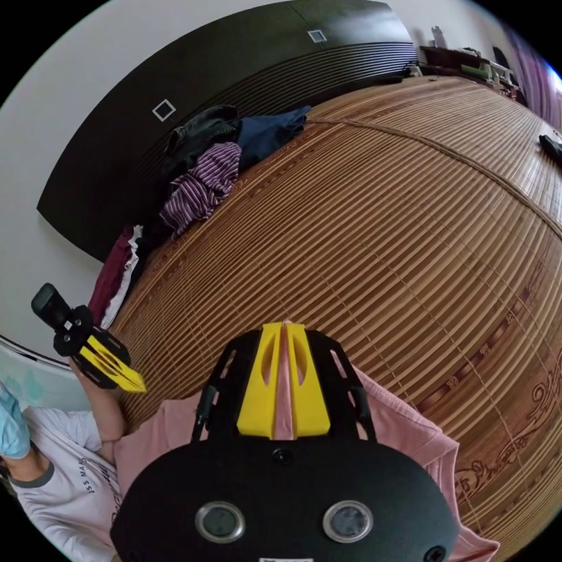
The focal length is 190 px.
Comparing the point at (x=120, y=321) and the point at (x=182, y=283), the smaller distance from the camera belongs to the point at (x=182, y=283).
Comparing the point at (x=398, y=218) and the point at (x=432, y=365), the smaller distance from the camera belongs to the point at (x=432, y=365).
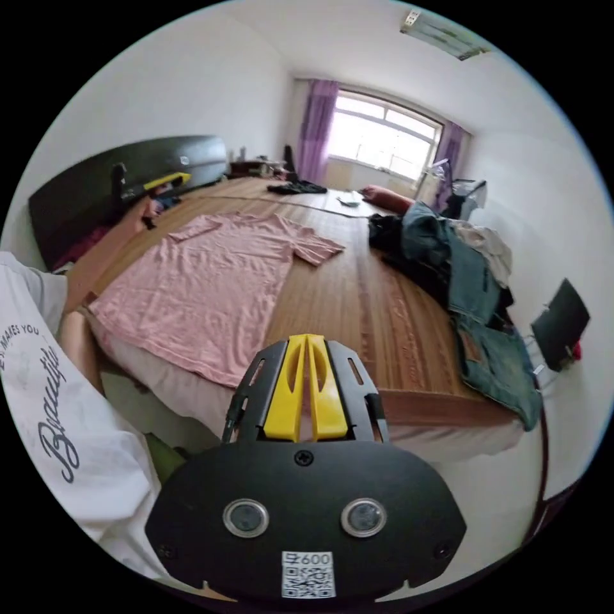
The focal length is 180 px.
Comparing the point at (x=241, y=177) and the point at (x=191, y=280), the smaller distance from the camera belongs to the point at (x=191, y=280).
Comparing the point at (x=194, y=224) and the point at (x=316, y=322), the smaller distance from the camera belongs to the point at (x=316, y=322).
